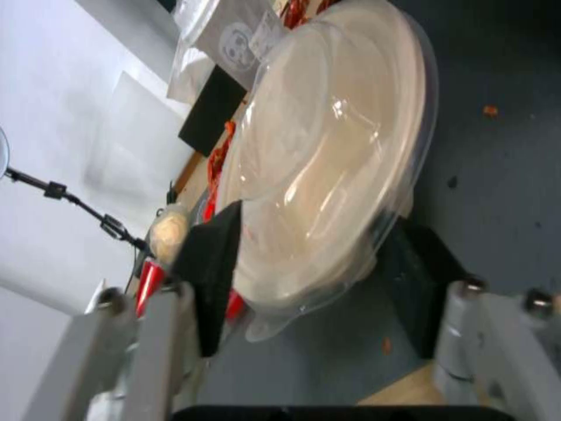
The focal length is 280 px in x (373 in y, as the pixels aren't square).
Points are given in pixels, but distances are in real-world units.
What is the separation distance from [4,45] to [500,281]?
37.09 inches

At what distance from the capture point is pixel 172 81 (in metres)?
0.61

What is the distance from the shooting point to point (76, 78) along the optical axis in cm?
68.8

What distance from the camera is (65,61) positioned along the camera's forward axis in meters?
0.67

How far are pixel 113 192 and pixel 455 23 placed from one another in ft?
3.05

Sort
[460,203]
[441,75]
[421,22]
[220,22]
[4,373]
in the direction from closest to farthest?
[460,203], [441,75], [421,22], [220,22], [4,373]

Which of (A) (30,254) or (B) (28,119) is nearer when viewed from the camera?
(B) (28,119)

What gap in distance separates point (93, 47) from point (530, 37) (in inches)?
31.45

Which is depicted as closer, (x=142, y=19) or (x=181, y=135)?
(x=181, y=135)

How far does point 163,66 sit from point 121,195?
13.00 inches

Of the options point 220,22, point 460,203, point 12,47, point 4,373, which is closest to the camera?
point 460,203

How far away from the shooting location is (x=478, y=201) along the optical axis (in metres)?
0.14

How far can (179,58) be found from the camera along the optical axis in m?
0.60

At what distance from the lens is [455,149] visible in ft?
0.53

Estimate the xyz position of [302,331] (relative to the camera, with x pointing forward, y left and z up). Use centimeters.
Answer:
(22.2, -1.5, -7.3)

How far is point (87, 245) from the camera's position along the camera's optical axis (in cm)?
95.9

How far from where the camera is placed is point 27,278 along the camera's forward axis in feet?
3.31

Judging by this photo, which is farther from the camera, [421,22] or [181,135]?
[181,135]

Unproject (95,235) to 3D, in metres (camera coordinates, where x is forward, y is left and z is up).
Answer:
(0.939, 0.630, -0.069)

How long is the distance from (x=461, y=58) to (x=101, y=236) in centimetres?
106.5

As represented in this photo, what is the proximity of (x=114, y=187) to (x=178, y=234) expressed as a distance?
18.26 inches

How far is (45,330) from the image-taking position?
3.476 ft

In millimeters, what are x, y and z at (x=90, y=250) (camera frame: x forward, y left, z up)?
(969, 667, -111)
